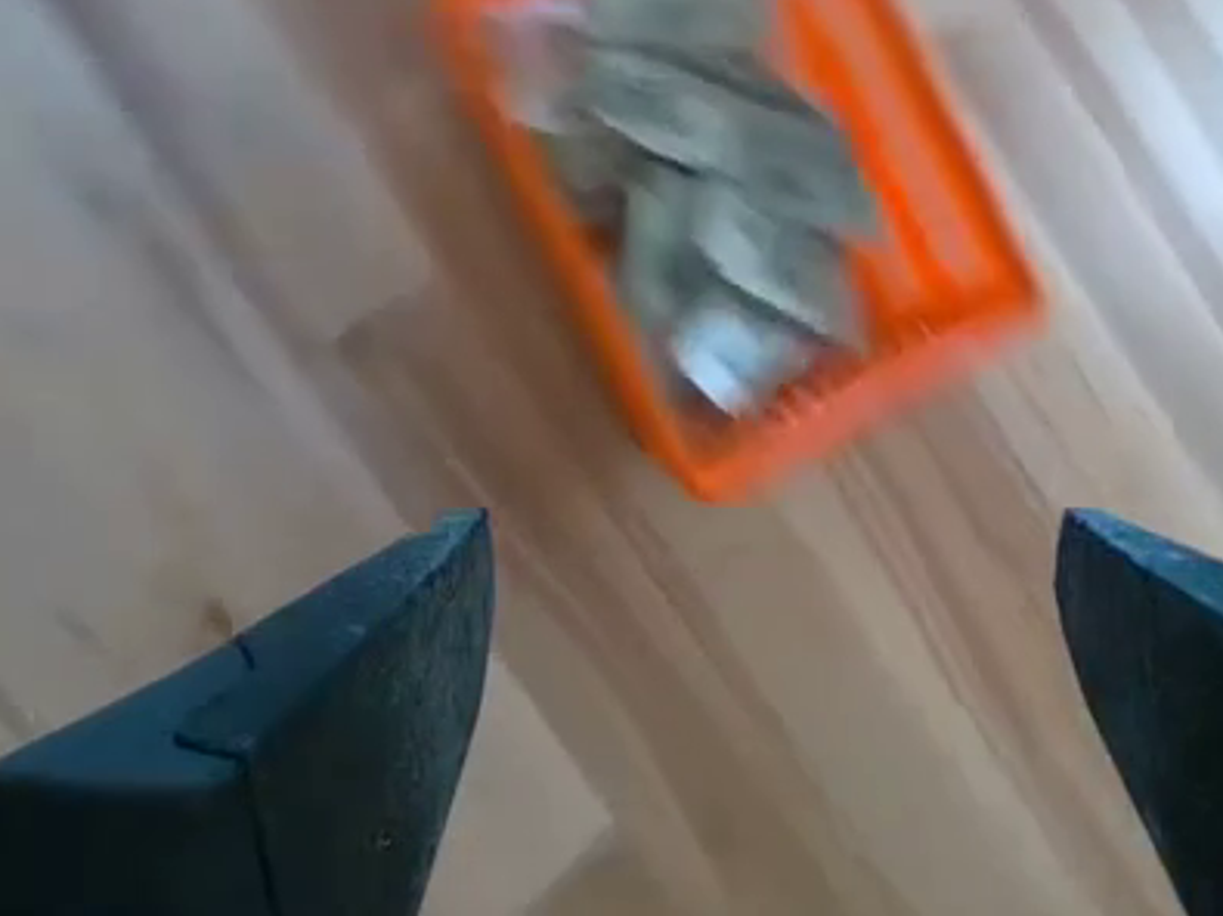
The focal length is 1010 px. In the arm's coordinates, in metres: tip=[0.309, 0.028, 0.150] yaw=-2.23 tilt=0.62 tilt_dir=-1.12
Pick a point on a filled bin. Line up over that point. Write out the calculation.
Filled bin: pixel (726, 187)
Where the gripper would land: (544, 559)
Gap right in the picture ≈ 0.041 m
Gap up in the picture ≈ 0.097 m
Picture right, in the arm's axes = (cos(yaw), sin(yaw)) = (cos(-2.23), sin(-2.23)) = (-0.612, -0.790)
Picture up, in the arm's axes = (-sin(yaw), cos(yaw)) = (0.790, -0.612)
Move = gap right * picture right + gap up * picture up = 0.041 * (-0.612, -0.790) + 0.097 * (0.790, -0.612) = (0.052, -0.092) m
New position = tip + move = (0.309, 0.028) + (0.052, -0.092) = (0.361, -0.064) m
Distance to move = sqrt(0.052^2 + (-0.092)^2) = 0.106 m
Lined up to begin with (within 0.02 m)? 0.106 >= 0.02, so no
